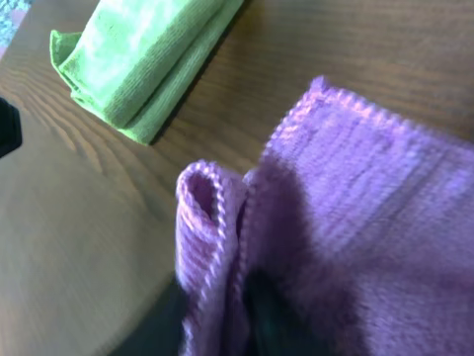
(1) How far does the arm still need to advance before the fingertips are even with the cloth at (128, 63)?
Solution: Roughly 18.2 centimetres ahead of the tips.
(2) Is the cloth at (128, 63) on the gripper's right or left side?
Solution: Left for the cloth at (128, 63).
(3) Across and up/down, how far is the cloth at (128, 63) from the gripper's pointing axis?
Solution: The gripper should go 6.6 centimetres left and 4.8 centimetres up.
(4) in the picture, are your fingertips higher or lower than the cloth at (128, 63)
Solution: The fingertips are lower in the picture.
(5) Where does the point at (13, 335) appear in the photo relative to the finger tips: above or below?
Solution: In the photo, the point at (13, 335) is below the finger tips.
